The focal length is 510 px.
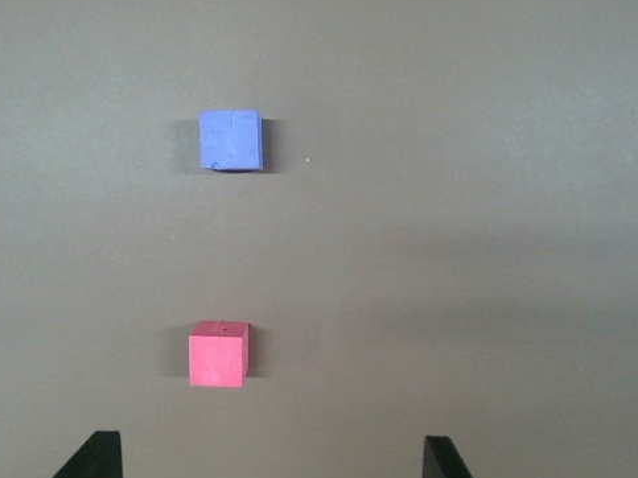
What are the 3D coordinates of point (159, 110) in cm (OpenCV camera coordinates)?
(-18.3, -14.7, 59.0)

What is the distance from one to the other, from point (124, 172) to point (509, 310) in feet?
1.604

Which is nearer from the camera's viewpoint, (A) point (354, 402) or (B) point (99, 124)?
(B) point (99, 124)

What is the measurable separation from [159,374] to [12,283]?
0.684ft

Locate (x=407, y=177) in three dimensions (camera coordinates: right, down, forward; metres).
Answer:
(0.103, -0.071, 0.607)

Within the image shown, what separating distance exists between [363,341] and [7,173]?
46.8 cm

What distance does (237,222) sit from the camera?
1.988ft

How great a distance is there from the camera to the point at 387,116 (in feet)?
1.964

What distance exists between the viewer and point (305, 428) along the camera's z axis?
24.98 inches

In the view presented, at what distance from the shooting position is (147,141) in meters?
0.594

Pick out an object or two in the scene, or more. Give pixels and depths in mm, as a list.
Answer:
- red cube [219,353]: 562 mm
- purple cube [230,141]: 539 mm

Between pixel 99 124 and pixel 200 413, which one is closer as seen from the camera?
pixel 99 124

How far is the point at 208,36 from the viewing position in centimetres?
58.4

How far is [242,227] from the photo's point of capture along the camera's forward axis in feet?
1.991

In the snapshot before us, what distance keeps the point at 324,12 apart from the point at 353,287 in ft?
1.030

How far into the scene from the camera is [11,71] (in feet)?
1.905

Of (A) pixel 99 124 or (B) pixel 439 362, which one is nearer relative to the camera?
(A) pixel 99 124

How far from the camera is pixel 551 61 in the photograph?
0.597 metres
